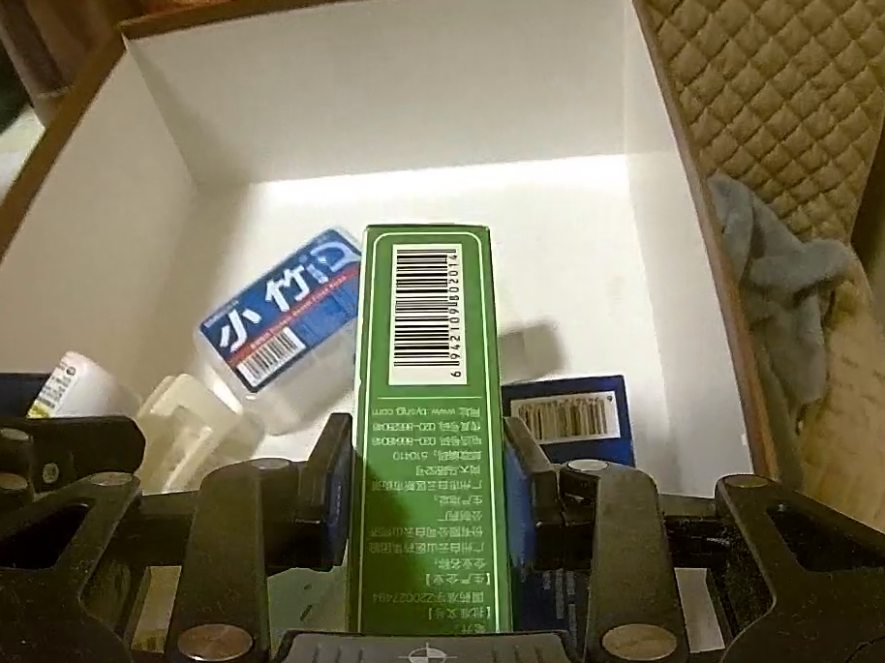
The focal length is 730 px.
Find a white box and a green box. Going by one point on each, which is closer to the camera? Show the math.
White box: pixel (505, 99), depth ≈ 34.5 cm
Green box: pixel (430, 540), depth ≈ 11.5 cm
Depths: 11.5 < 34.5
Closer to the camera: green box
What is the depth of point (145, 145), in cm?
34.7
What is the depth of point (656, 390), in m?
0.277
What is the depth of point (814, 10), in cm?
51.2
